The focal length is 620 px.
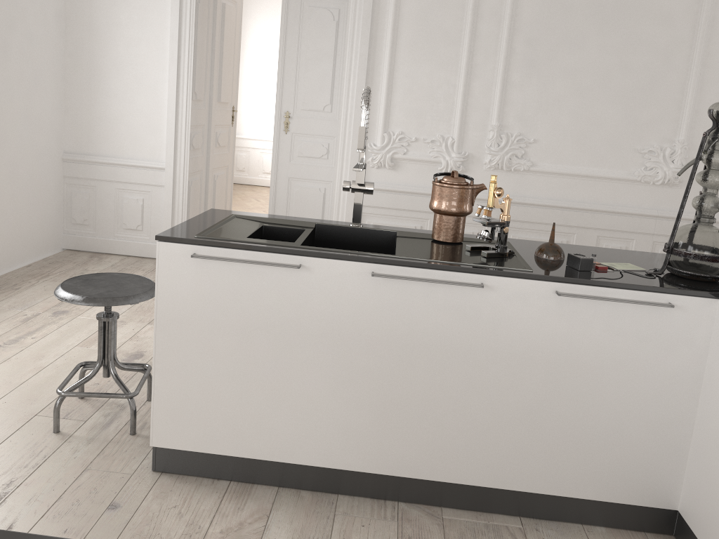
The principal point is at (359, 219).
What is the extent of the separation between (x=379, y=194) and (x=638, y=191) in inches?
79.7

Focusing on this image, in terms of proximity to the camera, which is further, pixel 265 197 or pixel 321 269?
pixel 265 197

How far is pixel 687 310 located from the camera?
204 cm

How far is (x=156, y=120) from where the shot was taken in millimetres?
5028

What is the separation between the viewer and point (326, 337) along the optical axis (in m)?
2.14

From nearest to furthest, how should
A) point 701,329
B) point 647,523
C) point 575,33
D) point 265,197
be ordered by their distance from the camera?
point 701,329
point 647,523
point 575,33
point 265,197

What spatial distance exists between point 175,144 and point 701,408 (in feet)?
13.6

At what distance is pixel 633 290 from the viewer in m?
2.04

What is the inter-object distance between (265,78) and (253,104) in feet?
1.51

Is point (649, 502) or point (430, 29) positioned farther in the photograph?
point (430, 29)

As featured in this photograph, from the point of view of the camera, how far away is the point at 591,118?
4.78 metres

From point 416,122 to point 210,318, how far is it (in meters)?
3.10

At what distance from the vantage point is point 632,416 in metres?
2.11

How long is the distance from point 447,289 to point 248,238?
735mm

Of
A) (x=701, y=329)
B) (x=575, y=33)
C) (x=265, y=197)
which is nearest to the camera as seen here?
(x=701, y=329)

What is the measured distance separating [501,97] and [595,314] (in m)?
3.02

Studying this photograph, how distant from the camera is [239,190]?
9.63m

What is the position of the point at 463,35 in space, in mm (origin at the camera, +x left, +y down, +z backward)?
(-797, -1410, -4743)

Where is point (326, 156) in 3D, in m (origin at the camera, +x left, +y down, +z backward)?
(0.29, -0.56, -5.54)

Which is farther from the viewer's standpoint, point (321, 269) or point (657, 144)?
point (657, 144)

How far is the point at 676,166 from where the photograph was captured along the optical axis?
15.6 feet

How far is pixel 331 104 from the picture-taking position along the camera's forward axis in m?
5.48

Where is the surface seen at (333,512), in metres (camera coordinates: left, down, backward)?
(0.09, 1.01, -2.14)
